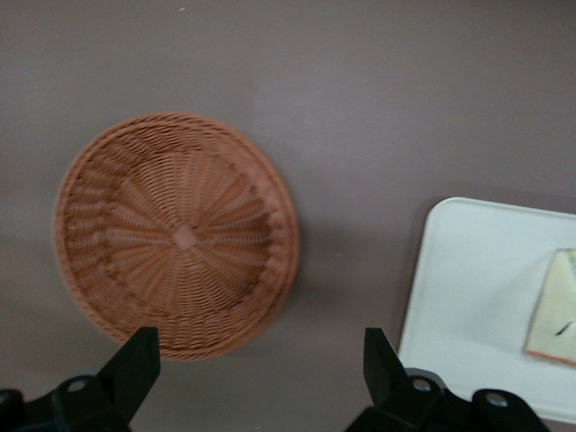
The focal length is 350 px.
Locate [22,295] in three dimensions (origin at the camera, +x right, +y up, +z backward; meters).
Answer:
(-0.376, -0.105, -0.488)

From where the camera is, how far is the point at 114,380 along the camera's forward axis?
0.112 metres

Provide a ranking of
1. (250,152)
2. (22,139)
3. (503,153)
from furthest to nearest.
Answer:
(22,139) → (503,153) → (250,152)

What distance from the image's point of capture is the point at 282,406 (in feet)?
1.586

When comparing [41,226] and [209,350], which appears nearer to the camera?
[209,350]

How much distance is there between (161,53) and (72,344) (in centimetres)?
41.6

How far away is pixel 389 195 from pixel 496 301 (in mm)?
192

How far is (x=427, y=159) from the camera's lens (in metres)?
0.426

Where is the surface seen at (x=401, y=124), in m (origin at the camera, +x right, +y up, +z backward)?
(0.135, 0.117, -0.422)

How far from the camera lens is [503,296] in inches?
17.30

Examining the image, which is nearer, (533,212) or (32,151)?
(533,212)

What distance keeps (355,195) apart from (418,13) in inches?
8.77

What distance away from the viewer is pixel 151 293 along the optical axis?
1.513ft

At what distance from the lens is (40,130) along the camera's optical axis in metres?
0.454

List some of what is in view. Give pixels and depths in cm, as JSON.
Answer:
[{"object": "tray", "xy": [476, 297], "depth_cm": 44.2}, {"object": "basket", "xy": [175, 234], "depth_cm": 44.7}]

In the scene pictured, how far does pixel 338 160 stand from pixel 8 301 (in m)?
0.498

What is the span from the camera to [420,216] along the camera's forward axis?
43.6cm

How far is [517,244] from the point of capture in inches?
16.90
